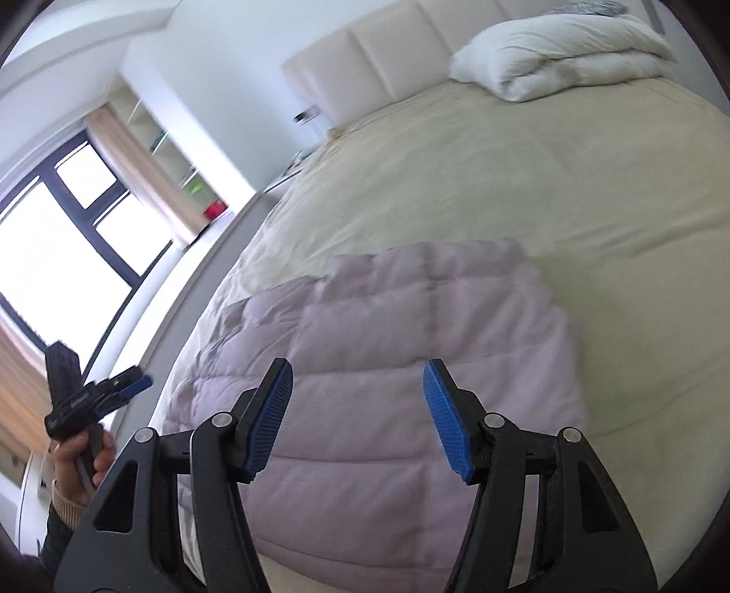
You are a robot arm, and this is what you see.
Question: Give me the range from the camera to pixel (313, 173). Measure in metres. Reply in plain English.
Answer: The camera sees pixel (313, 173) at a depth of 1.159 m.

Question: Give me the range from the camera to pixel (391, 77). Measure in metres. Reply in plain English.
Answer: The camera sees pixel (391, 77) at a depth of 1.218 m.

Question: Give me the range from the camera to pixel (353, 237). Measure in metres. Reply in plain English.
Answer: The camera sees pixel (353, 237) at a depth of 0.554 m.

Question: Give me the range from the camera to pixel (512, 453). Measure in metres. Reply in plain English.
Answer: The camera sees pixel (512, 453) at a depth of 0.060 m.

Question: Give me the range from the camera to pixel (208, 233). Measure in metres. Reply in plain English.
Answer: The camera sees pixel (208, 233) at a depth of 1.953 m.

